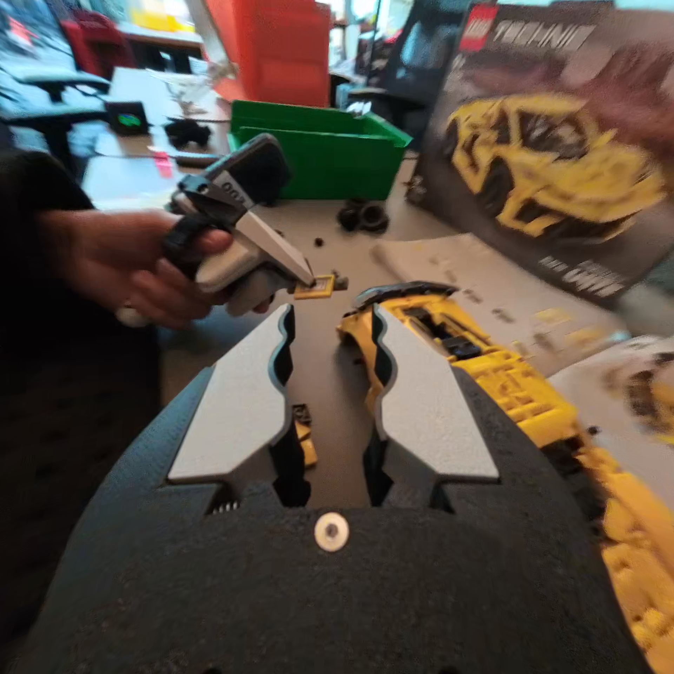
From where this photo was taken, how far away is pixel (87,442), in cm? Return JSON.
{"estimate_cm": 16.7}
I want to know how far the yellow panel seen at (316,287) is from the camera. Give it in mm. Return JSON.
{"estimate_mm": 172}
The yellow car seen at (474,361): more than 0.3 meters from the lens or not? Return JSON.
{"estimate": false}
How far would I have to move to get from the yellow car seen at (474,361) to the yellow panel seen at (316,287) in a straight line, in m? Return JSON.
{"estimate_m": 0.116}
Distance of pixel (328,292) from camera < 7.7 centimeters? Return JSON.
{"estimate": false}
